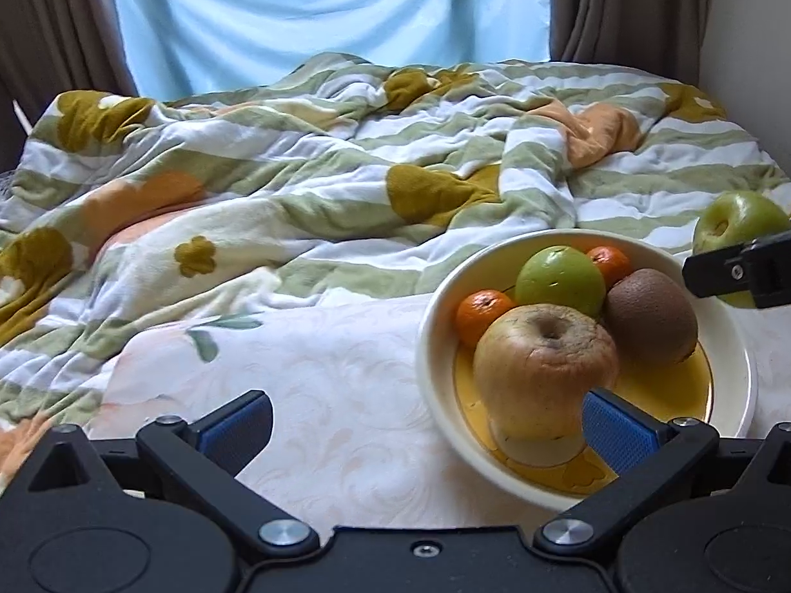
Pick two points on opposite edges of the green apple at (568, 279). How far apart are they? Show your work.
Actual size ≈ 5.2 cm
Edges: (519, 271), (606, 286)
Size in pixels = √((606 − 519)² + (286 − 271)²) = 88 px
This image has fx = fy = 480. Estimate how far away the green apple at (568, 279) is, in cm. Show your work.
Depth = focal length × actual size ÷ size in pixels = 480 × 5.2 ÷ 88 = 28.4 cm
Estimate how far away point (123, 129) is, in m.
0.756
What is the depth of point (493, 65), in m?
1.113
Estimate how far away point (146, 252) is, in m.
0.612
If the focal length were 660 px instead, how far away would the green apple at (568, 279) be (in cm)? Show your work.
Depth = focal length × actual size ÷ size in pixels = 660 × 5.2 ÷ 88 = 39.0 cm
